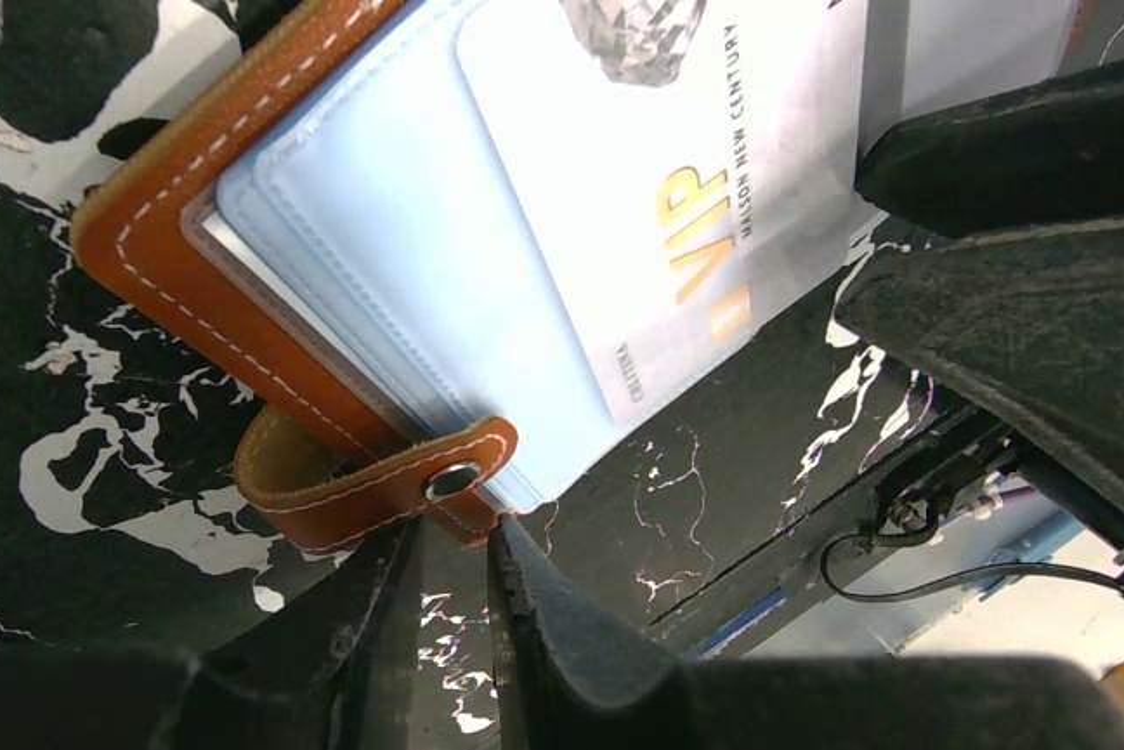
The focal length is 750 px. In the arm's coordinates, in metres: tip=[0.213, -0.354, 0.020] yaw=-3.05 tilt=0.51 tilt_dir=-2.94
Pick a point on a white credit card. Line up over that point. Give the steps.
White credit card: pixel (682, 181)
Where the gripper would land: (441, 501)
Gap right in the image: about 0.033 m
Gap up in the image: about 0.068 m
Image right, in the arm's axes = (cos(yaw), sin(yaw)) = (cos(-3.05), sin(-3.05)) = (-0.996, -0.091)
Image up, in the arm's axes = (-sin(yaw), cos(yaw)) = (0.091, -0.996)
Move = gap right * image right + gap up * image up = 0.033 * (-0.996, -0.091) + 0.068 * (0.091, -0.996) = (-0.027, -0.071) m
Goal = tip + move = (0.213, -0.354) + (-0.027, -0.071) = (0.186, -0.425) m
Length of the move = sqrt((-0.027)^2 + (-0.071)^2) = 0.076 m
Already lined up (within 0.02 m)? 0.076 >= 0.02, so no
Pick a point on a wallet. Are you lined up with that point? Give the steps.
Wallet: pixel (488, 207)
Where the gripper would land: (441, 501)
Gap right in the image: about 0.001 m
Gap up in the image: about 0.073 m
Image right, in the arm's axes = (cos(yaw), sin(yaw)) = (cos(-3.05), sin(-3.05)) = (-0.996, -0.091)
Image up, in the arm's axes = (-sin(yaw), cos(yaw)) = (0.091, -0.996)
Move = gap right * image right + gap up * image up = 0.001 * (-0.996, -0.091) + 0.073 * (0.091, -0.996) = (0.006, -0.073) m
Goal = tip + move = (0.213, -0.354) + (0.006, -0.073) = (0.219, -0.427) m
Length of the move = sqrt(0.006^2 + (-0.073)^2) = 0.073 m
Lined up (within 0.02 m)? 0.073 >= 0.02, so no
